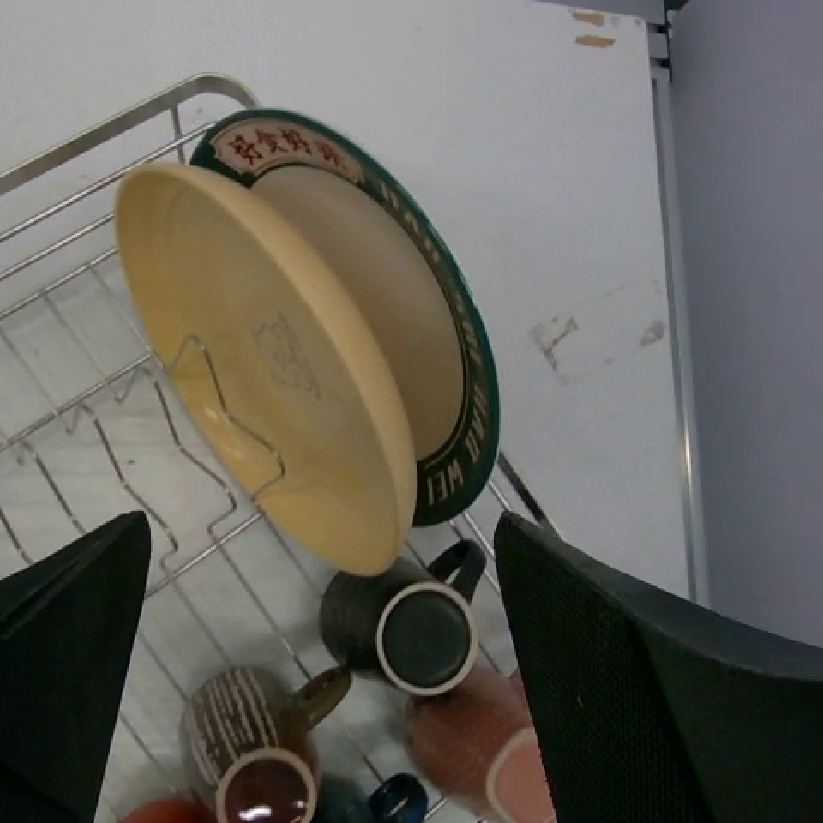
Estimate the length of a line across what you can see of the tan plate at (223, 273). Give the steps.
Actual span: about 17.3 cm
Edges: (144, 166), (399, 549)
Span in pixels = sqrt((399 - 144)^2 + (549 - 166)^2) = 460 px
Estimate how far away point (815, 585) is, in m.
0.412
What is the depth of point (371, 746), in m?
0.394
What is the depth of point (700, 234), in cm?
50.8
